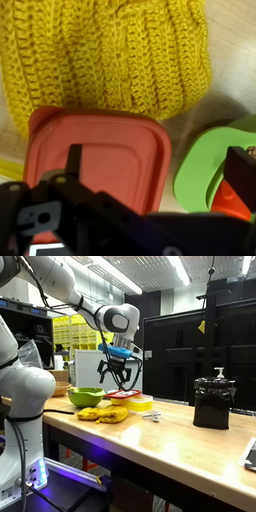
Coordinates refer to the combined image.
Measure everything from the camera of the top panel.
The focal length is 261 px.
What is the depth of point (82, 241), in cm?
9.9
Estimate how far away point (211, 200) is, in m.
0.267
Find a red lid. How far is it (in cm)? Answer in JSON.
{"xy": [115, 163], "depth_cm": 21.4}
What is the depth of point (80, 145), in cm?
15.2
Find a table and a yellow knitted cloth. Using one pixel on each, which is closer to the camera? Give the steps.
Table: pixel (253, 64), depth ≈ 31.1 cm
Yellow knitted cloth: pixel (104, 56), depth ≈ 22.6 cm
Compare the depths: 22.6 < 31.1
Closer: yellow knitted cloth
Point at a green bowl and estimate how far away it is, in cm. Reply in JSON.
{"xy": [194, 177], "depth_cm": 25.7}
